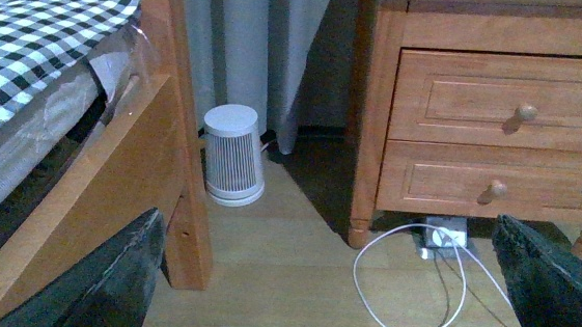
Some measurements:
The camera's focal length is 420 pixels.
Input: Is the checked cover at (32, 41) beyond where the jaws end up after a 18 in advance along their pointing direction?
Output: No
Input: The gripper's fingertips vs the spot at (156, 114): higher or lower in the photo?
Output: Lower
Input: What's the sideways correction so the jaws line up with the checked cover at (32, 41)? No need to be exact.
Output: Left by 20 cm
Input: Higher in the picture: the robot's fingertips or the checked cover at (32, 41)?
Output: The checked cover at (32, 41)
